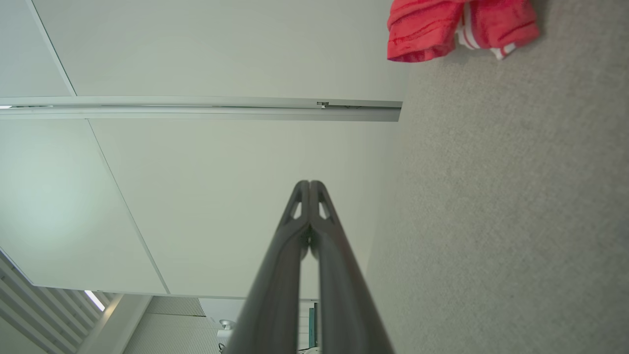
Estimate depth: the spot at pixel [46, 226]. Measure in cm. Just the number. 100.3
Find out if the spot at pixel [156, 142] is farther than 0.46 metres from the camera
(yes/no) yes
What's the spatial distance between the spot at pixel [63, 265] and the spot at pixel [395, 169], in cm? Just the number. 162.8
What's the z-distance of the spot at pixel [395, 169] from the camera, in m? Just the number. 0.418
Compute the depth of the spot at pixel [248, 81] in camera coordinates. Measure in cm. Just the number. 70.8
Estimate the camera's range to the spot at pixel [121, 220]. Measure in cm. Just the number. 98.2
